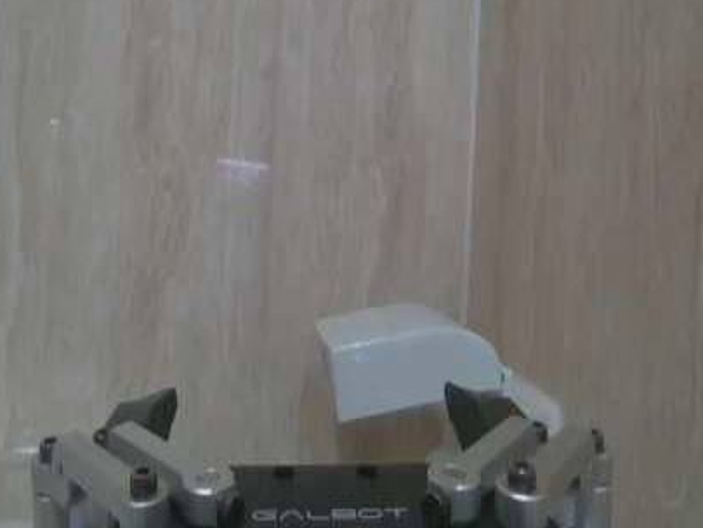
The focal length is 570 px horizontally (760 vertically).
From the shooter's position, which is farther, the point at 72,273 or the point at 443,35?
the point at 443,35

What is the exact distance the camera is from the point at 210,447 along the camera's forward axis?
0.39 metres

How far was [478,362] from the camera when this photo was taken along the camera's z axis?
344 mm

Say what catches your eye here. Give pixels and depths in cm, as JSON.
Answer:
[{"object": "glossy wall", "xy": [132, 157], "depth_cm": 39.2}]

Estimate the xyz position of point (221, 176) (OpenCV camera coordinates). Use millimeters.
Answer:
(-97, -49, 403)

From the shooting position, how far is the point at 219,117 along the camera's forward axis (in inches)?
16.00

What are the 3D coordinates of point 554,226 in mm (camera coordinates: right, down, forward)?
(133, -19, 386)

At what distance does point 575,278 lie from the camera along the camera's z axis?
0.36 metres

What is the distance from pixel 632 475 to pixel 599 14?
197 millimetres

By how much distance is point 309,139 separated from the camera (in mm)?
418

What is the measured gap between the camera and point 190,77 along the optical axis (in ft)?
1.33

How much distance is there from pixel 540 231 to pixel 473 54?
121 mm

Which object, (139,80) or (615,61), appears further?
(139,80)

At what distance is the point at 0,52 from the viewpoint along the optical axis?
38.0cm

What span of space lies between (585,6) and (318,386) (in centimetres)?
25.6

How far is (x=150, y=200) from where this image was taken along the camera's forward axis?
0.39 meters

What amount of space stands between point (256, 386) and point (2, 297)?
186 millimetres
